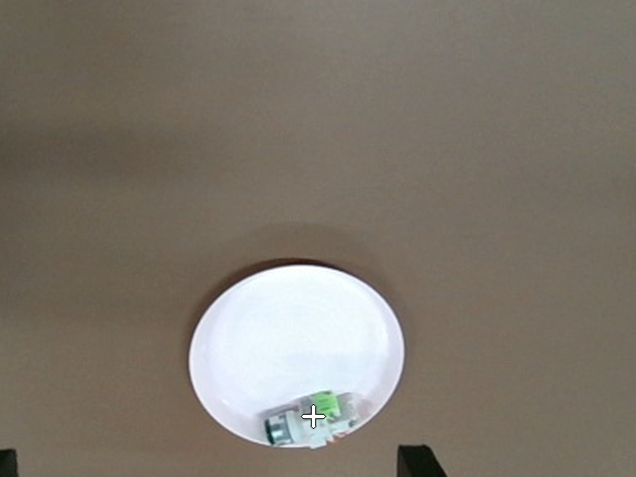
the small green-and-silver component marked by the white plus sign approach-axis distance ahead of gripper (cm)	38
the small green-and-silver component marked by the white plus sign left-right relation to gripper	right
